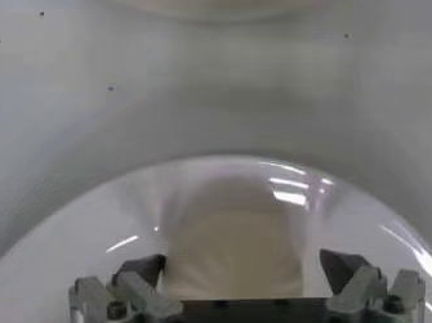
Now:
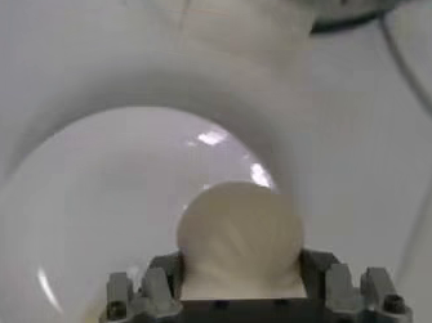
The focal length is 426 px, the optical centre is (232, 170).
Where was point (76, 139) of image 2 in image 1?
[24, 274]
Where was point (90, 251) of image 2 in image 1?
out of view
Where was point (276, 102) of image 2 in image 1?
[350, 81]
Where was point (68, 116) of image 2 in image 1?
[9, 234]
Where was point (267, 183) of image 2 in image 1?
[393, 225]
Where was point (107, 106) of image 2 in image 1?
[68, 193]
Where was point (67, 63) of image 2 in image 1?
out of view
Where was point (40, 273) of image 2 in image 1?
out of view
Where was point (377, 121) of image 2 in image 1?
out of view
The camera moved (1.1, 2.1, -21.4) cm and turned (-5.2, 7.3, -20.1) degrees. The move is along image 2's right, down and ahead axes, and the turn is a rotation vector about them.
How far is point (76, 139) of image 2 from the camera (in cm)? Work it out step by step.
In image 1: (24, 274)
Lens distortion: small
Without the rotation = (24, 274) rotated by (5.2, -7.3, 20.1) degrees = (-63, 149)
Shift in x = -63 - 76 = -139 px
Pixels from centre = -63 - 232 = -295 px
Depth = (focal length * move right - pixels from centre * move ahead) / shift = (426 * 1.1 - (-295) * (-21.4)) / (-139) = (468.6 - 6313) / (-139) = -5844.4 / (-139) = 42.0 cm
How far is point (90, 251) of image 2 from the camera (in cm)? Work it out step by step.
In image 1: out of view, so can't triangulate
Estimated depth: about 45.3 cm
